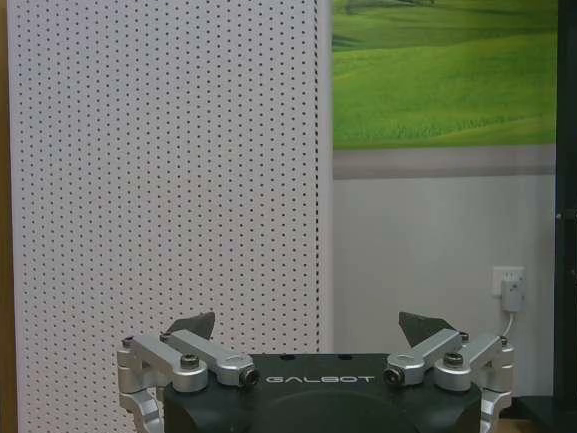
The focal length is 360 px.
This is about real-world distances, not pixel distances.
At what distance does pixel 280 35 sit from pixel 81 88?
292 mm

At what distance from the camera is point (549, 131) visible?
2.997 feet

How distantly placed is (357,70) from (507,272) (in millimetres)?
631

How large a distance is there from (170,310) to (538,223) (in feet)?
2.941

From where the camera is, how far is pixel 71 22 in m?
0.514

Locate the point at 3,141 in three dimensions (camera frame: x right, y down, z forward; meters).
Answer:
(-0.440, -0.116, 0.545)

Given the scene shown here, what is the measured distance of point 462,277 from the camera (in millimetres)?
932

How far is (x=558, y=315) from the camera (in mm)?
822

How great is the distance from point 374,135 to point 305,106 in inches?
18.58

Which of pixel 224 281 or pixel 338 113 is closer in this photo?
pixel 224 281

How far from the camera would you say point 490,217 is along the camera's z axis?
92.5cm

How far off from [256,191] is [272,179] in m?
0.028

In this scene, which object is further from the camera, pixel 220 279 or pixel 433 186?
pixel 433 186

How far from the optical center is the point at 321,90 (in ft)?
1.677

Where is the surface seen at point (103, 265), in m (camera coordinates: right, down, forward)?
(-0.264, 0.070, 0.508)

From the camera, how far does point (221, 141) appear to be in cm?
50.8

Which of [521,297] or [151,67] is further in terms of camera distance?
[521,297]

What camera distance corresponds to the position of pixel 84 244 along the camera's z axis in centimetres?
50.8

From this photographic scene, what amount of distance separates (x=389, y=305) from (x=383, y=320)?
4.2 centimetres

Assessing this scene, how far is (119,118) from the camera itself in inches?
20.05

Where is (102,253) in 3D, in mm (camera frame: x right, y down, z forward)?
(-265, 53, 508)
